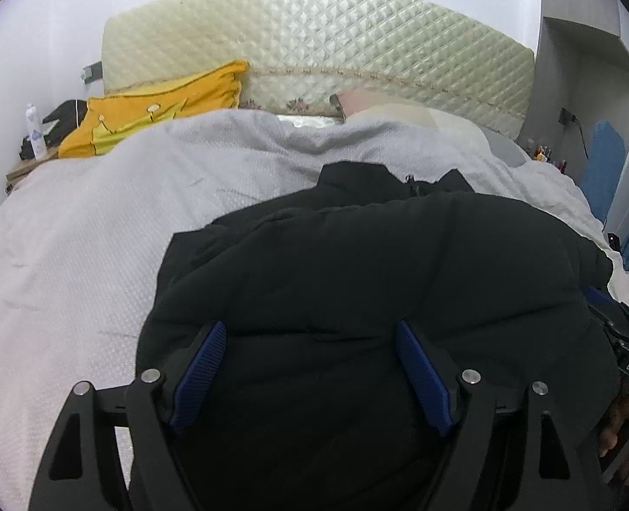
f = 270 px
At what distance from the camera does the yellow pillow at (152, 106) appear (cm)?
55.6 cm from the camera.

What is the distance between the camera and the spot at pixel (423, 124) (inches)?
21.1 in from the camera.

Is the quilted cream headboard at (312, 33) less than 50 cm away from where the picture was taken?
no

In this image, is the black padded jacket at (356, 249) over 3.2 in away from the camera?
yes

